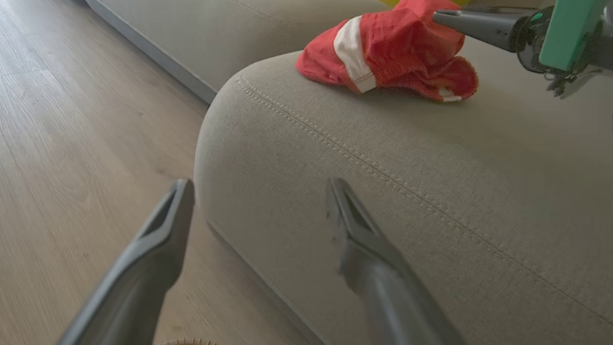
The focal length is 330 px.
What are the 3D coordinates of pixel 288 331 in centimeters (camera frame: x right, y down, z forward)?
(-3.0, 25.2, 54.0)

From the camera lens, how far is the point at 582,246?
305 mm

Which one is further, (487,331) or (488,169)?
(488,169)

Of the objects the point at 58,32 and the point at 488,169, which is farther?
the point at 58,32

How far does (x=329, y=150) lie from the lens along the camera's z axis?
35.4 centimetres

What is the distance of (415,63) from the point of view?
363 mm

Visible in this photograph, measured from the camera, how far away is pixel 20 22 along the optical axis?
43.48 inches

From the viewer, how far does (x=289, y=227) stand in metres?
0.395

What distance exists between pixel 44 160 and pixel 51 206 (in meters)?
0.145

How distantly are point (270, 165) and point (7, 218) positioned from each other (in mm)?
519

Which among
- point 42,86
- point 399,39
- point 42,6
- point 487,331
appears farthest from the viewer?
point 42,6

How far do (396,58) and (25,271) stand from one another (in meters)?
0.616

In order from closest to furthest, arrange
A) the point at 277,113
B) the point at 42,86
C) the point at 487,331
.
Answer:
the point at 487,331 → the point at 277,113 → the point at 42,86

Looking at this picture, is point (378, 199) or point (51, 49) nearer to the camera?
point (378, 199)

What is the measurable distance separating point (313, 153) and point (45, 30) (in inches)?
52.97

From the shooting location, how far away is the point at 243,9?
27.47 inches

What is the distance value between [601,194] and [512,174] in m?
0.088

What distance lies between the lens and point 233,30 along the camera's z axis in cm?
71.8

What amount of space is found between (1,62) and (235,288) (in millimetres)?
1021

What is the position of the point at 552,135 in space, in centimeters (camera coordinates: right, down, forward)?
(28.9, -4.5, 41.4)

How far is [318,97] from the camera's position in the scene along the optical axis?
389 mm

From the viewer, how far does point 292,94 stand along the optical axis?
1.296 ft

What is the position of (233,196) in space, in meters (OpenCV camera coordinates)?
(-0.100, 0.032, 0.442)
